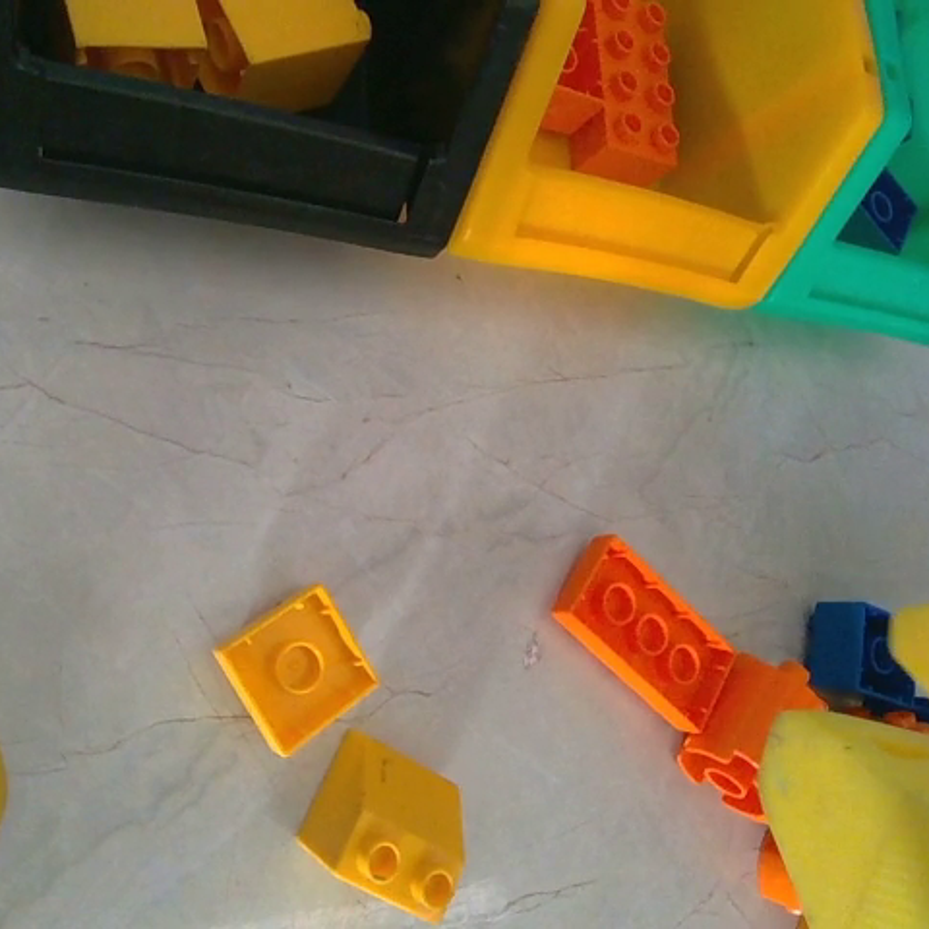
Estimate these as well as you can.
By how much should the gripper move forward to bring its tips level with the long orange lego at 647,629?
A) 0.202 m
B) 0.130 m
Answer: B
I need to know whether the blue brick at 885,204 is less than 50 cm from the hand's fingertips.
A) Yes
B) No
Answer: A
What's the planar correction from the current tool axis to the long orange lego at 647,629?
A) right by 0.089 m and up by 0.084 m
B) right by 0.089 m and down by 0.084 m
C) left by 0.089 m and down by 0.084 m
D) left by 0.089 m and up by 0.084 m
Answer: B
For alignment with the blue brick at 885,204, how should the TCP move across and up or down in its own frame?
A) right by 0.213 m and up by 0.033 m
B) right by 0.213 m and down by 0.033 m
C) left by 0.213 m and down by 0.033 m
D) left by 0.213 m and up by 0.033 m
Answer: A
